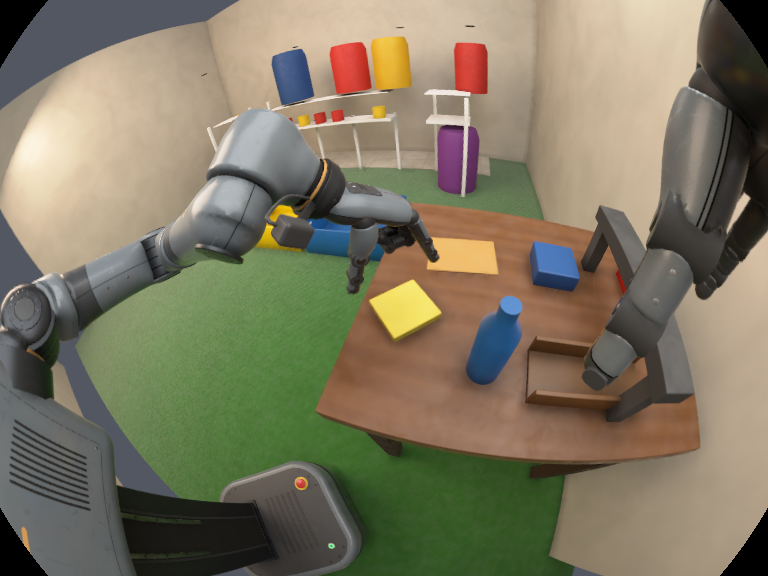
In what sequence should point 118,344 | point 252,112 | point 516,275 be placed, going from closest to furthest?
point 252,112
point 516,275
point 118,344

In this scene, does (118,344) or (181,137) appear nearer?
(118,344)

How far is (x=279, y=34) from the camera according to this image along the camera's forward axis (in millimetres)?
2015

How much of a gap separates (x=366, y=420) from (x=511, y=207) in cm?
213.4

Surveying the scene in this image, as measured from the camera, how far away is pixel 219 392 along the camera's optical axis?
117.0cm

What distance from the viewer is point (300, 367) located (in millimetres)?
1247

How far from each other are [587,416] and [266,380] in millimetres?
1321

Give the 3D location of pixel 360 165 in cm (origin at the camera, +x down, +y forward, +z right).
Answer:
(-133.9, 269.9, -25.7)

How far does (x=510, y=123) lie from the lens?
90.42 inches

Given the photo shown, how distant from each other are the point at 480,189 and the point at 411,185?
0.637 m

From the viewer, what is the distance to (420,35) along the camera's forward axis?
6.023 ft

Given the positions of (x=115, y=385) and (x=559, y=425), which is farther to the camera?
(x=115, y=385)

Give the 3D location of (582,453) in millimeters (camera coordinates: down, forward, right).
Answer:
(229, 246, 275)

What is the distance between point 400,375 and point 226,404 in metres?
1.223

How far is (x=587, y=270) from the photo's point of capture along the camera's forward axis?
0.452 m

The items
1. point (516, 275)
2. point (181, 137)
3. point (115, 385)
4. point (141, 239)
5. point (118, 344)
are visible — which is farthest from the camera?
point (181, 137)

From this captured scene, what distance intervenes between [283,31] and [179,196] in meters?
2.487

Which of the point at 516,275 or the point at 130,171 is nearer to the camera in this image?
the point at 516,275

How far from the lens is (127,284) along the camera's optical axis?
0.278 meters

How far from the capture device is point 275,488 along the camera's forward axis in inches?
26.09

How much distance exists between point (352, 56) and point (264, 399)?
2.595 metres

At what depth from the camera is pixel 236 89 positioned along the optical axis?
8.827ft

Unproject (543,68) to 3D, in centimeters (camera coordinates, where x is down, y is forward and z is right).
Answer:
(-195.3, 149.1, 141.9)
